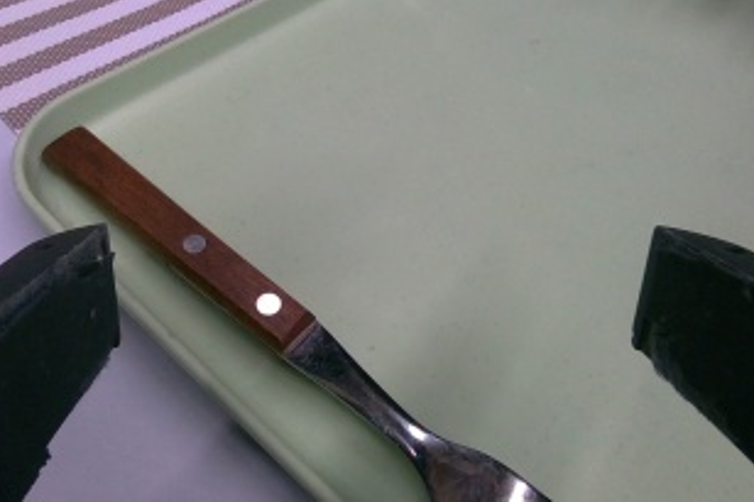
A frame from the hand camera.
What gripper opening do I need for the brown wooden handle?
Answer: 13 mm
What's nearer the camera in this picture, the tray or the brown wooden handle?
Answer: the brown wooden handle
